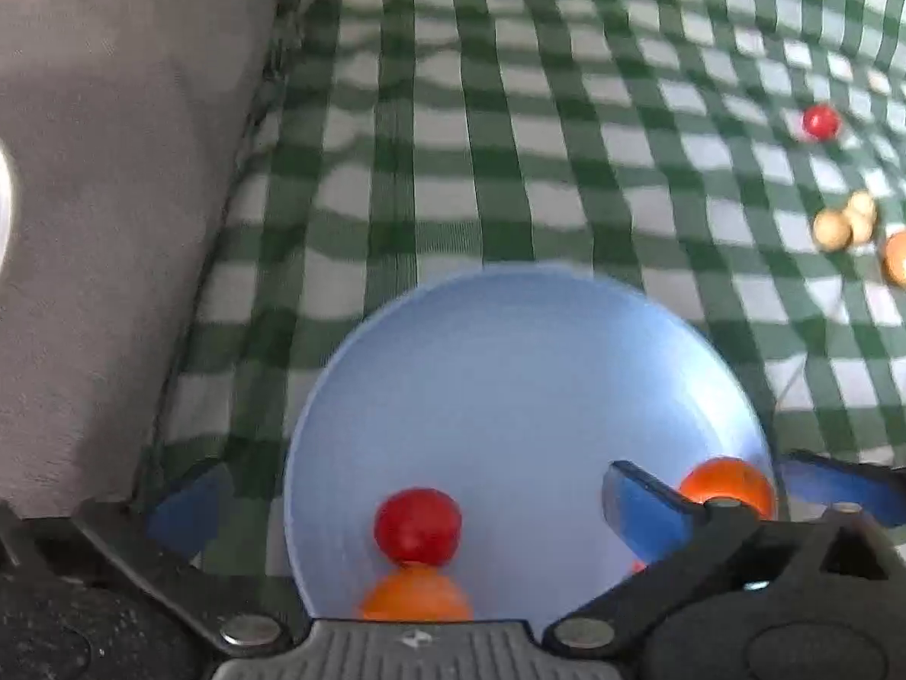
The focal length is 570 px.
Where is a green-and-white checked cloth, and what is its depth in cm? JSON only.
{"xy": [574, 37], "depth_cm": 39.0}
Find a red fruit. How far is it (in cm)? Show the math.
Location: (418, 526)
Edge pixels: (374, 525), (460, 528)
Apparent size = sqrt((460 - 374)^2 + (528 - 525)^2) = 86 px
True size ≈ 3.0 cm
Depth = focal length * true size / apparent size = 570 * 3.0 / 86 = 19.9 cm
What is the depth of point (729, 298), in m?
0.280
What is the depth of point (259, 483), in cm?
20.7
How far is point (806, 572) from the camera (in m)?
0.063
